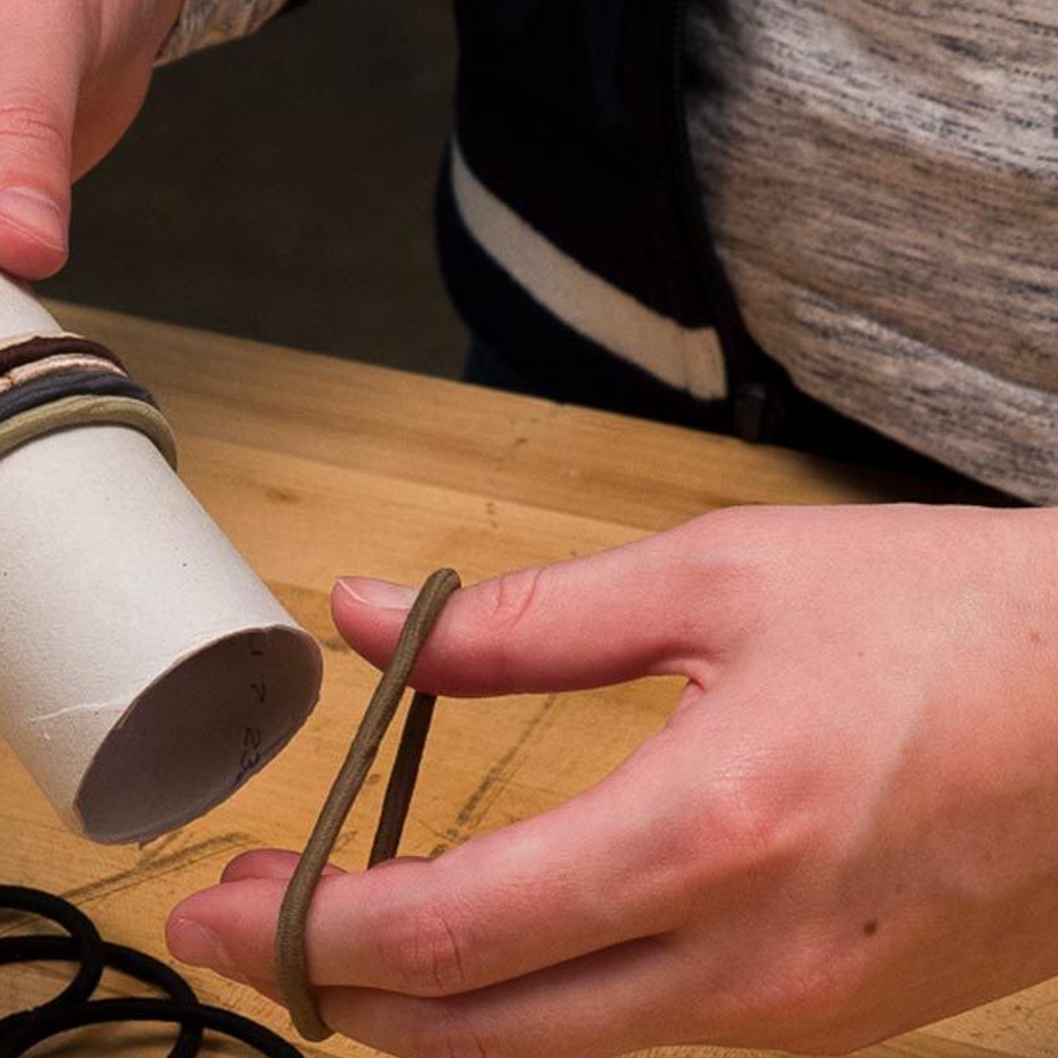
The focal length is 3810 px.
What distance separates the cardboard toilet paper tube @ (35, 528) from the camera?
Roughly 50.8 centimeters from the viewpoint.
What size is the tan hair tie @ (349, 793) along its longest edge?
6.4 centimeters end to end.
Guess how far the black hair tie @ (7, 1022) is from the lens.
Roughly 56.7 centimeters.
